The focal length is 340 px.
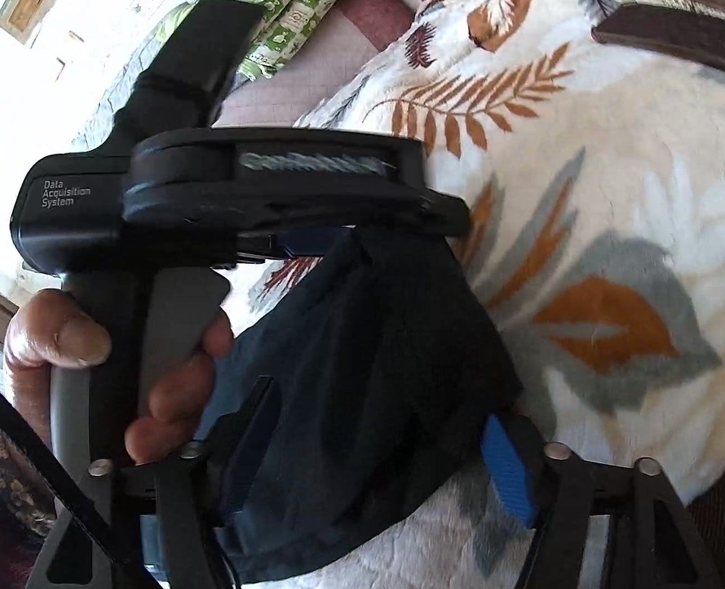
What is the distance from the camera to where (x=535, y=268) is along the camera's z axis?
119mm

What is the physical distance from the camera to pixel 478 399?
98 mm

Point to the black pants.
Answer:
(378,354)

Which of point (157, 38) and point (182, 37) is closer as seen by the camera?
point (182, 37)

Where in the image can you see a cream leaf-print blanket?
(627, 199)

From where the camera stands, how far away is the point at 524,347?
110 mm

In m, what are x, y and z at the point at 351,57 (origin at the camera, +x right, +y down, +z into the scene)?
(-0.022, -0.428, 0.510)

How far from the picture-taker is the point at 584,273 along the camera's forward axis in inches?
4.07

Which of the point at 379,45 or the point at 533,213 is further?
the point at 379,45

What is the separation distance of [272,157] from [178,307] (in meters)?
0.062

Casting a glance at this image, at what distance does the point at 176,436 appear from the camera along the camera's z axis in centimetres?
10.0

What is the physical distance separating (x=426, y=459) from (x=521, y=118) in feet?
0.622

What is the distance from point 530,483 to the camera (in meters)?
0.060

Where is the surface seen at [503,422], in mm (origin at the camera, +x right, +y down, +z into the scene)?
(40, 36, 85)

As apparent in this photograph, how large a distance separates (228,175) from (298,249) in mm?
114

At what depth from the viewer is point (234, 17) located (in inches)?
3.32

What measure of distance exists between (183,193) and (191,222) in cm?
1.3

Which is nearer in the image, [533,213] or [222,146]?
[222,146]

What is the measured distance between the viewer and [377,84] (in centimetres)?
32.3
